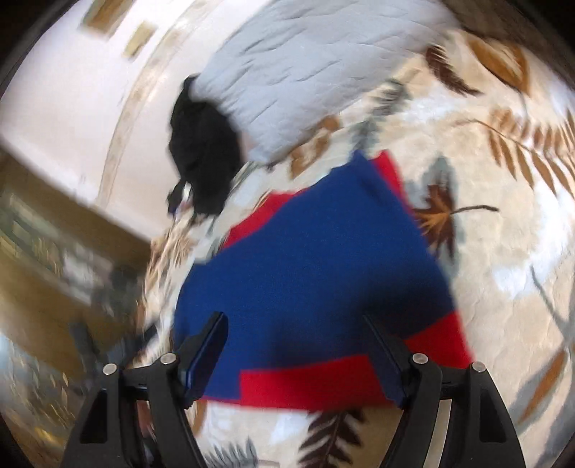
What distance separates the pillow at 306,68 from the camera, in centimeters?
The camera is 28.9 cm from the pillow at 306,68.
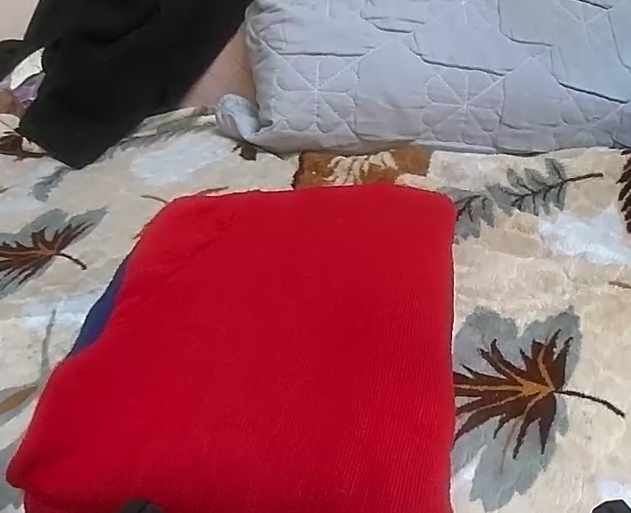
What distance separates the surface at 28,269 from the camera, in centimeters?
The camera is 37.7 cm from the surface at 28,269.
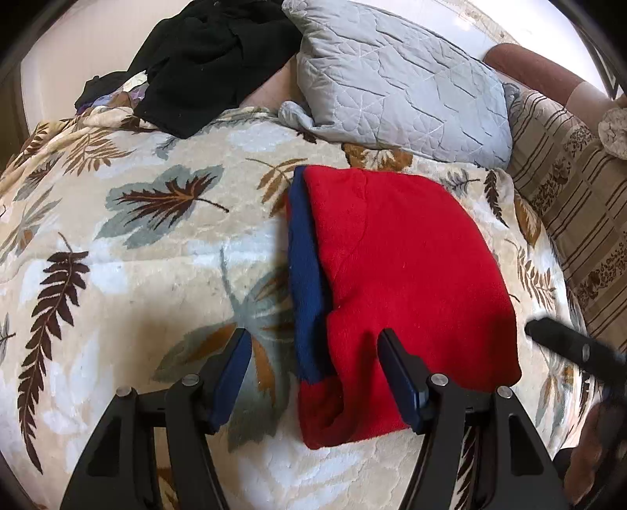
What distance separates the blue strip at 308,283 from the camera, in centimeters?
The camera is 15.4 cm from the blue strip at 308,283.
